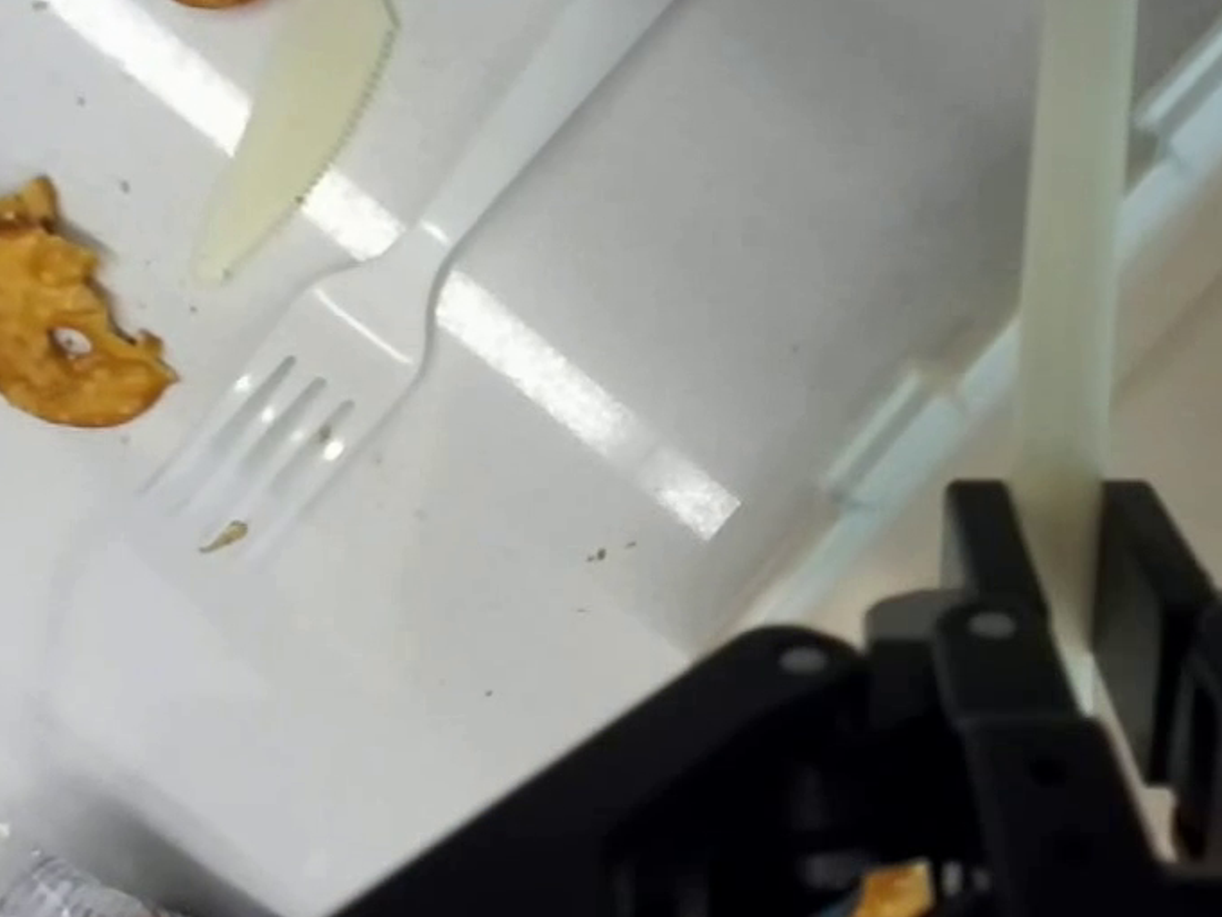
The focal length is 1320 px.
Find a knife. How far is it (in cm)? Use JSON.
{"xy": [309, 96], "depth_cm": 24.3}
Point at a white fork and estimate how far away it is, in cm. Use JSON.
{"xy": [506, 140], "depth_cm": 24.8}
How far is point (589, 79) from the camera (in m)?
0.25
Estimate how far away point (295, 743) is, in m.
0.28
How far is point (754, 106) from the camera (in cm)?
24.9
